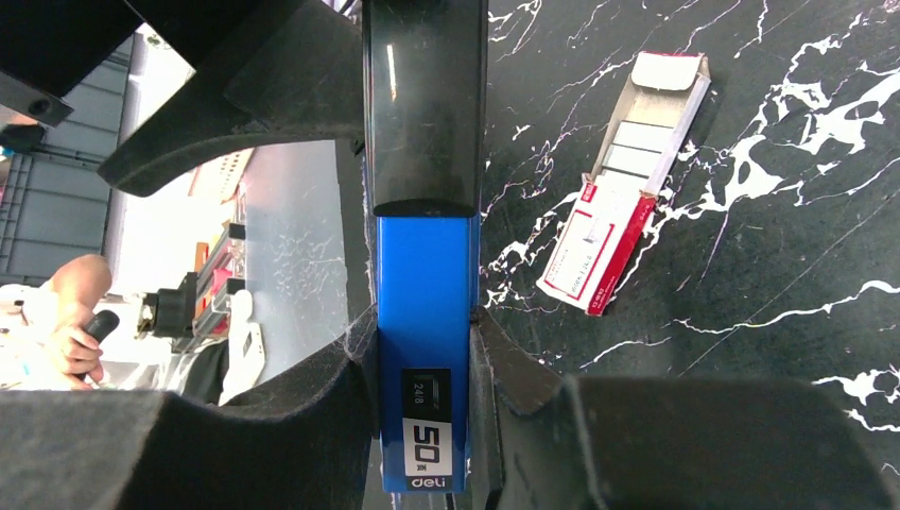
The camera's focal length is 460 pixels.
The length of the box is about 13.1 cm.
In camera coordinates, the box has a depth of 22.3 cm.
